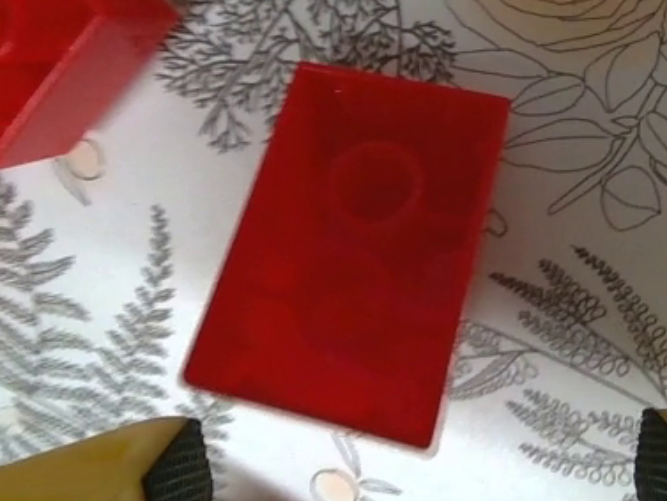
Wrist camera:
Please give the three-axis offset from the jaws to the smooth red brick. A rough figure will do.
Estimate: 0in left, 1in up and 0in forward.
